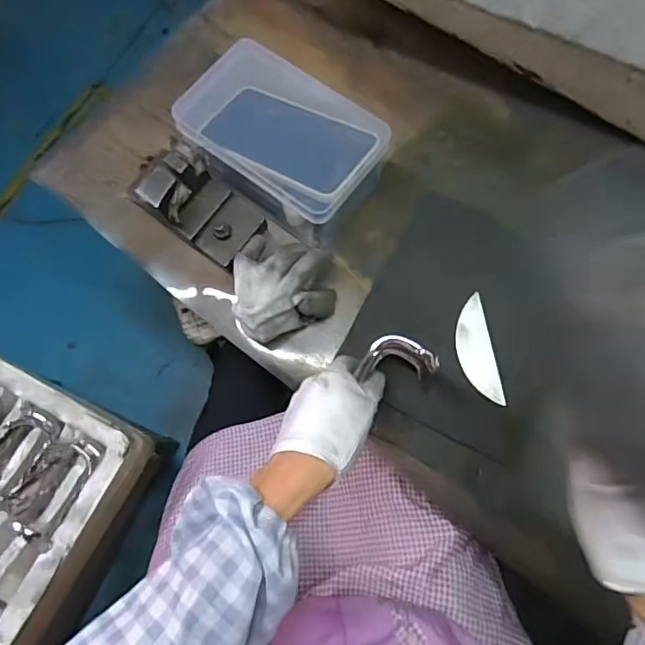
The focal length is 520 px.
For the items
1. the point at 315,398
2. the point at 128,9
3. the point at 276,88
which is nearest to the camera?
the point at 315,398

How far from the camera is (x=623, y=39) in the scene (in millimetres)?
398

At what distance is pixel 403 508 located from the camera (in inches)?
20.16

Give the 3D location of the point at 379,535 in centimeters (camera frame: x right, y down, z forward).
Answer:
(5.7, 21.1, 51.3)

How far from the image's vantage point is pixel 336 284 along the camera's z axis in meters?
0.505

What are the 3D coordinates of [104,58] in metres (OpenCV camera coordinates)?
(-0.692, -0.840, 1.652)

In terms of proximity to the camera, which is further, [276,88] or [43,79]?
[43,79]

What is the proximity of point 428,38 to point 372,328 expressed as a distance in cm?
32.7

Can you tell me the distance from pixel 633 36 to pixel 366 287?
0.285m

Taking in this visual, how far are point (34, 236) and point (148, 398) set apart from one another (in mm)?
592

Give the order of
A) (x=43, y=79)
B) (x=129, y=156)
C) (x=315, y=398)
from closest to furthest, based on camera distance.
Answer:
(x=315, y=398) < (x=129, y=156) < (x=43, y=79)

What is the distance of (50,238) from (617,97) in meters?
1.426

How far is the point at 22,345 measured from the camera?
1.395m

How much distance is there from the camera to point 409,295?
496 mm

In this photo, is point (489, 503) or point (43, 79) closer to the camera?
point (489, 503)

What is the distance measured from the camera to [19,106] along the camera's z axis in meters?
1.497

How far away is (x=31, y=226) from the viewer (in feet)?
4.764

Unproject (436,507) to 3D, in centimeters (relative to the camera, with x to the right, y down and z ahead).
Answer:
(11.0, 17.8, 50.0)

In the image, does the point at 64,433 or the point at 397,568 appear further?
the point at 64,433

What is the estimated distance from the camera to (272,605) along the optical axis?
33.5 centimetres

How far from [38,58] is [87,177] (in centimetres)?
142.1

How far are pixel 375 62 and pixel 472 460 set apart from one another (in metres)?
0.425

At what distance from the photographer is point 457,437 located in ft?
1.469
